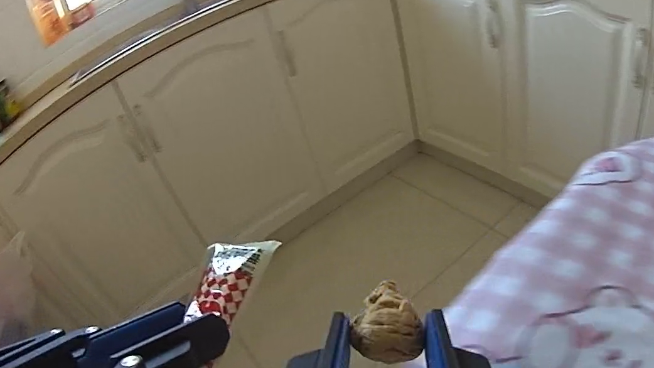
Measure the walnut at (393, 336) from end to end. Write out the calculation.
True size ≈ 2.4 cm
Opposite edges: (364, 304), (414, 359)
Apparent size = √((414 - 364)² + (359 - 304)²) = 74 px
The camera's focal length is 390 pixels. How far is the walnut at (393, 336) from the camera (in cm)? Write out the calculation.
Distance = focal length × true size / apparent size = 390 × 2.4 / 74 = 12.6 cm
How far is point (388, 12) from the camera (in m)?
1.114
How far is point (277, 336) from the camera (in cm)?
102.7
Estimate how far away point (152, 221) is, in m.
0.929
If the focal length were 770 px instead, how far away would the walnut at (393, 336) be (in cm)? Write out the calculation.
Distance = focal length × true size / apparent size = 770 × 2.4 / 74 = 25.0 cm
